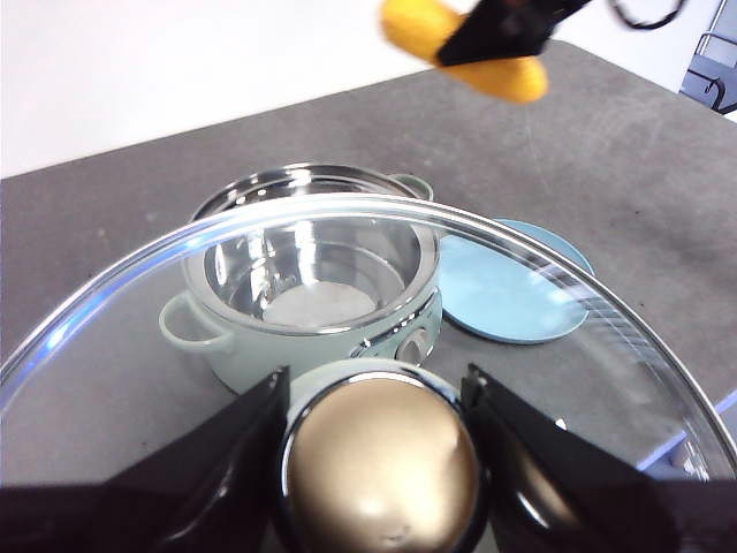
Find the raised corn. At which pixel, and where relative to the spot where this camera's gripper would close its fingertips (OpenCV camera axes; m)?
(498, 78), offset (0.085, -0.166, 0.237)

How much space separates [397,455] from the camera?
9.6cm

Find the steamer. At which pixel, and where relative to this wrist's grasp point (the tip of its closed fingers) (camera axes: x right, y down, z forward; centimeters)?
(312, 289), offset (-6.9, -1.3, 42.2)

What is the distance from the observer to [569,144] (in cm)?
86.4

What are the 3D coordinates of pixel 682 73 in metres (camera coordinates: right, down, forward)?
(0.945, -0.633, 1.627)

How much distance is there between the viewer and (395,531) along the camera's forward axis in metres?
0.089

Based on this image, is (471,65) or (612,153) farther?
(612,153)

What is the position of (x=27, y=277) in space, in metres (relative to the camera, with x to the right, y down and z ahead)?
(-0.424, 0.000, 0.637)

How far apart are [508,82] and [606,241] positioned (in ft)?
1.303

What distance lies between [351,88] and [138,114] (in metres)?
0.390

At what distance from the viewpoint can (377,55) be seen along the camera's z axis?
100.2 cm

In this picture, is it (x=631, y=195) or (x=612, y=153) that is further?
(x=612, y=153)

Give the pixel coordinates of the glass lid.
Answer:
(347,202)

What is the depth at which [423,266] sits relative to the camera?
0.471 metres

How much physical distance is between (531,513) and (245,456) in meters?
0.051

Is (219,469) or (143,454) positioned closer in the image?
(219,469)

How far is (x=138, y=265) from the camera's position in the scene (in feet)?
0.577

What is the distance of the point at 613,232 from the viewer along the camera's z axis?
708 mm

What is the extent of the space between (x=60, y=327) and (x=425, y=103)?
0.888 meters

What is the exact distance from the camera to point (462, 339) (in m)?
0.575

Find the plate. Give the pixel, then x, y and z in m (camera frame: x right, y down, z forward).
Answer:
(507,300), at (0.151, 0.027, 0.609)
